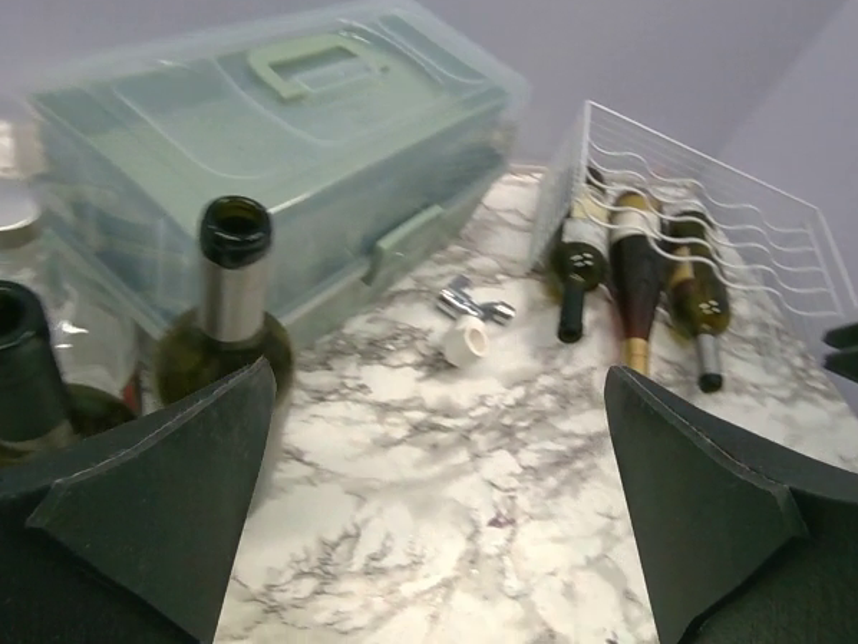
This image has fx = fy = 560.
Would denying that the white cap at pixel (464, 349) is to the right of the green wine bottle at pixel (46, 413) be a mistake? yes
If paper is unrolled rightward across the image from beyond both, which of the white cap at pixel (464, 349) or the green wine bottle at pixel (46, 413) vanishes under it first? the green wine bottle
